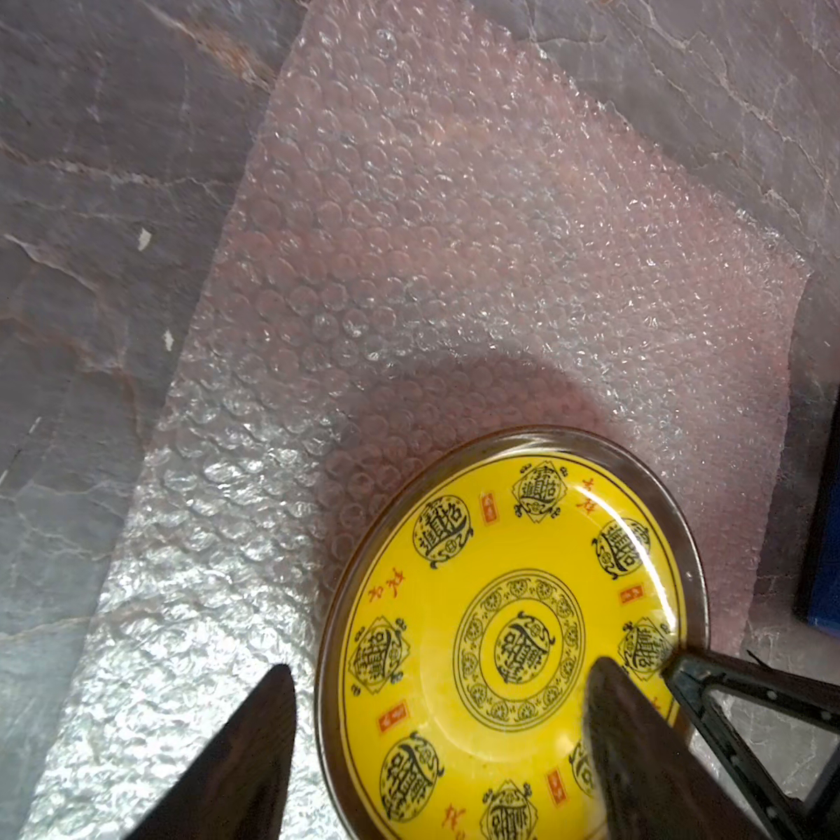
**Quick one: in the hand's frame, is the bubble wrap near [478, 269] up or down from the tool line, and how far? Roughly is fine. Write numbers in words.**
up by five centimetres

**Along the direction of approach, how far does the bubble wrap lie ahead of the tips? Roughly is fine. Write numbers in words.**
fourteen centimetres

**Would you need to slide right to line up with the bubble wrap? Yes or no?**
yes

